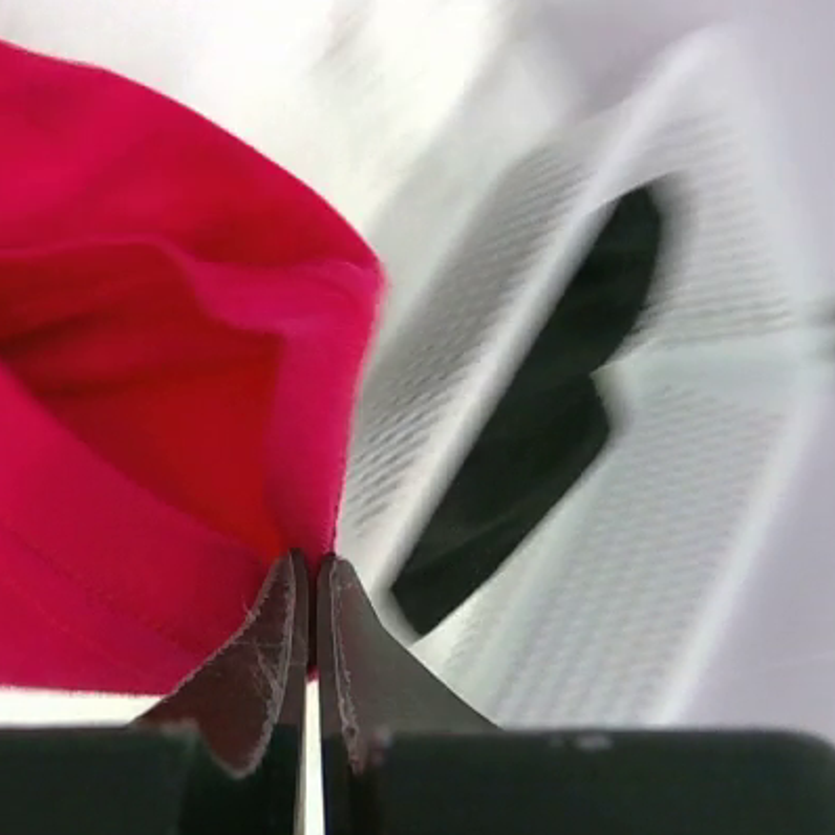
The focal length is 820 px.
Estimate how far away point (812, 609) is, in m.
0.447
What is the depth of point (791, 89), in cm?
39.6
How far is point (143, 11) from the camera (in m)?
0.312
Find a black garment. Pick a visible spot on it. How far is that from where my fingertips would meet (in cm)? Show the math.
Where the fingertips would meet: at (315, 580), depth ≈ 14.9 cm
Black garment: at (546, 431), depth ≈ 40.9 cm
Ahead = object depth − fingertip depth = 40.9 − 14.9 = 26.0 cm
Right of the fingertips ≈ 11.2 cm
Down from the fingertips ≈ -3.8 cm
Distance = √(ahead² + right² + down²) = √(26.0² + 11.2² + (-3.8)²) = 28.6 cm
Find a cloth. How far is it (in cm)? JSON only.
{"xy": [15, 343], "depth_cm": 21.8}
